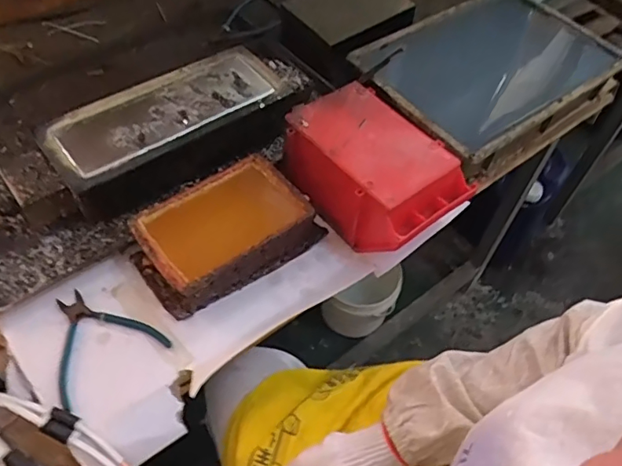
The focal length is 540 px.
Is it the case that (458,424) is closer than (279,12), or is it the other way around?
(458,424)

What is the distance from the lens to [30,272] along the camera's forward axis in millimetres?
690

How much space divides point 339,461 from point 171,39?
2.684ft

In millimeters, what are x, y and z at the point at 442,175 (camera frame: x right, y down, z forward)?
(171, -75, 692)

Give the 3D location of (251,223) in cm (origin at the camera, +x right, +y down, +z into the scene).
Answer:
(-7.6, -1.3, 69.1)

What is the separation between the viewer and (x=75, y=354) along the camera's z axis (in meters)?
0.63

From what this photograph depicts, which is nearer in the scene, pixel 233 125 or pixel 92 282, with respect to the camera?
pixel 92 282

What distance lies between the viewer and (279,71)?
830 mm

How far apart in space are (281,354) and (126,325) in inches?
8.92

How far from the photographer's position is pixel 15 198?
2.223 feet

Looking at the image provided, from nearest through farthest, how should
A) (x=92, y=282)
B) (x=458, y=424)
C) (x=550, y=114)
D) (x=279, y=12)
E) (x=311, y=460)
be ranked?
(x=458, y=424) → (x=311, y=460) → (x=92, y=282) → (x=550, y=114) → (x=279, y=12)

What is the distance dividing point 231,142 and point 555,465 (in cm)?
62.3

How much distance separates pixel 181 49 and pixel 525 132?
619mm

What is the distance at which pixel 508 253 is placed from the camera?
1.66 metres

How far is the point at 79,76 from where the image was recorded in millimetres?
923

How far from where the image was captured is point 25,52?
38.17 inches

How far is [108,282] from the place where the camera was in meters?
0.69

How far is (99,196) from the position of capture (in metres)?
0.73

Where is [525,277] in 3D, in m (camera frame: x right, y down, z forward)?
(0.713, 0.148, 1.763)

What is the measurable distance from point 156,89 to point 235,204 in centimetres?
22.7

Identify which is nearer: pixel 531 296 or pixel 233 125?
pixel 233 125

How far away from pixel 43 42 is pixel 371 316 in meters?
0.95

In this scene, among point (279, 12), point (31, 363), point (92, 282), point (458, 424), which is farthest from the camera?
point (279, 12)
